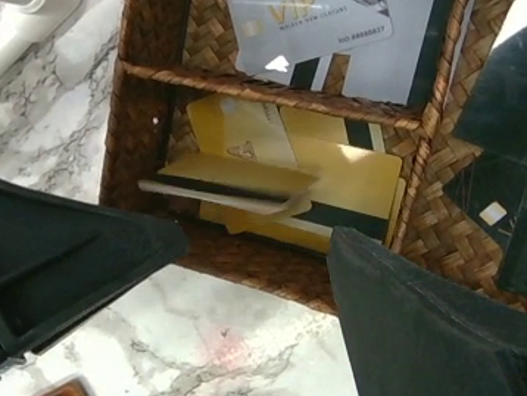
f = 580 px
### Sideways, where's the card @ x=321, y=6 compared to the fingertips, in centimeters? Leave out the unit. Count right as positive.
+8.6

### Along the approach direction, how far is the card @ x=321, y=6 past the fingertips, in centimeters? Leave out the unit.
19.3

